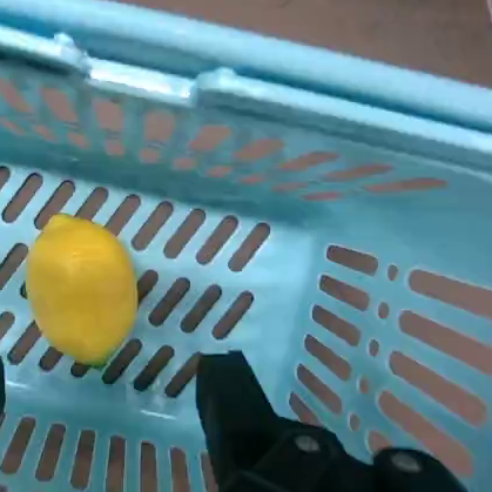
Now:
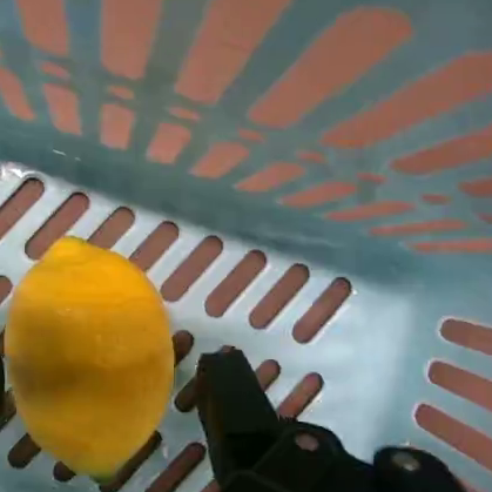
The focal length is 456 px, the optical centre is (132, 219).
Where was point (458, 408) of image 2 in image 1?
[331, 305]
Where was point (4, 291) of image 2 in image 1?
[23, 253]
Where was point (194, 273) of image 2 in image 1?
[154, 229]
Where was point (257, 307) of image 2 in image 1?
[201, 249]
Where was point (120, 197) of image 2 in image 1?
[96, 181]
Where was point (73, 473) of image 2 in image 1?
[85, 371]
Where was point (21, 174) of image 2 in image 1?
[26, 171]
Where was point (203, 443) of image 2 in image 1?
[171, 345]
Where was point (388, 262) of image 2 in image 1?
[293, 209]
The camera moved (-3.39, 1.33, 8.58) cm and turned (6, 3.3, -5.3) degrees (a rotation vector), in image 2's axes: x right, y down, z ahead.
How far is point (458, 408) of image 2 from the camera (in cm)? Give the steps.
Match in image 1: (331, 305)
Lens distortion: small
Without the rotation = (331, 305) rotated by (-6, -3.3, 5.3) degrees = (294, 370)
Shift in x = 294 - 458 = -164 px
Pixels from centre = 294 - 132 = 162 px
Depth = (focal length * move right - pixels from centre * move ahead) / shift = (456 * (-3.39) - 162 * 8.58) / (-164) = (-1545.84 - 1389.96) / (-164) = -2935.8 / (-164) = 17.9 cm
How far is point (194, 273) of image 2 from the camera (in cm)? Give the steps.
Match in image 1: (154, 229)
Lens distortion: small
Without the rotation = (154, 229) rotated by (-6, -3.3, 5.3) degrees = (125, 278)
Shift in x = 125 - 194 = -69 px
Pixels from centre = 125 - 132 = -7 px
Depth = (focal length * move right - pixels from centre * move ahead) / shift = (456 * (-3.39) - (-7) * 8.58) / (-69) = (-1545.84 - (-60.06)) / (-69) = -1485.78 / (-69) = 21.5 cm
